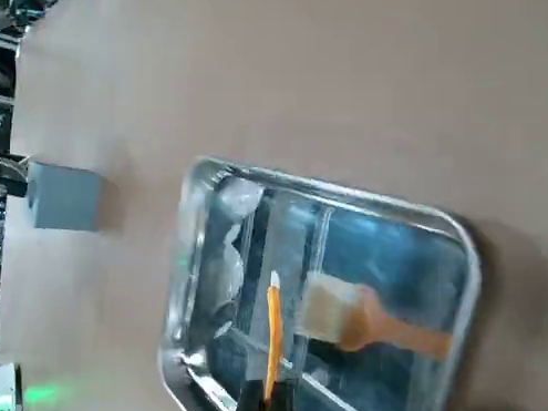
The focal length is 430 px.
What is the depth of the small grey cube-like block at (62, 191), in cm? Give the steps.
Real size ~ 9.0 cm
Endpoints: (58, 229), (65, 167)
Apparent size = sqrt((65 - 58)**2 + (229 - 167)**2) = 62 px
Distance = focal length * real size / apparent size = 430 * 9.0 / 62 = 62.4 cm
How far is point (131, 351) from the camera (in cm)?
51.1
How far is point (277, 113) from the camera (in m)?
0.307
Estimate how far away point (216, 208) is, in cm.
36.0
